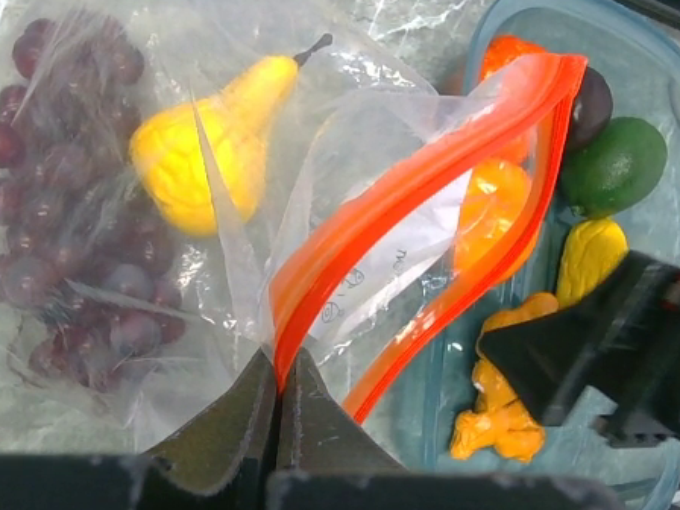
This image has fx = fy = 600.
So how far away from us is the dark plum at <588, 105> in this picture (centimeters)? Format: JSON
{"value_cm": 41.6}

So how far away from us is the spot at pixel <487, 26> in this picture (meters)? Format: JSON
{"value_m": 0.351}

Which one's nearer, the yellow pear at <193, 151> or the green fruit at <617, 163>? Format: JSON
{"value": "yellow pear"}

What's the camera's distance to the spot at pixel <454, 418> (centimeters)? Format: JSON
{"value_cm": 43.1}

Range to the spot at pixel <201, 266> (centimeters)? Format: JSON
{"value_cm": 27.8}

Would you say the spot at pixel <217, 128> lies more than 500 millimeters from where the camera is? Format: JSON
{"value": false}

